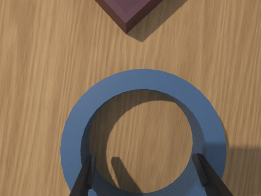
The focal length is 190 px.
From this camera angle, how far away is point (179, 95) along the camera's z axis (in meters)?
0.11

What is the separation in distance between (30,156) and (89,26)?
0.342 feet

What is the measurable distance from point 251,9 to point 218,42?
0.03 metres

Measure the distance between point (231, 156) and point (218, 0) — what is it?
4.48 inches

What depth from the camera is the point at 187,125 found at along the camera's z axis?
137mm

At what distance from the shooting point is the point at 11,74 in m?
0.14

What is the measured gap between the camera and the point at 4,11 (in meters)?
0.13

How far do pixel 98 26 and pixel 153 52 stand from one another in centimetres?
4.5

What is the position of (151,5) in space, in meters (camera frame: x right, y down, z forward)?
(0.014, -0.062, 0.124)

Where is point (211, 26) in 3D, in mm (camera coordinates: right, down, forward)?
(59, -52, 135)

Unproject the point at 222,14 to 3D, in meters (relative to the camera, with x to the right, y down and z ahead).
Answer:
(0.067, -0.061, 0.135)

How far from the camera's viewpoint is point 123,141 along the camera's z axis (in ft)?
0.45

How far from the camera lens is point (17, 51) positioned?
0.14 meters

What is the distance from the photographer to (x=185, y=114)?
0.436 ft

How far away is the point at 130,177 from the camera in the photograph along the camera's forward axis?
0.14 metres

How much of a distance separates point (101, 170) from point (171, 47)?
0.341ft

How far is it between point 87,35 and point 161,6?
0.190 ft

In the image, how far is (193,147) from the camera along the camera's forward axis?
134 millimetres
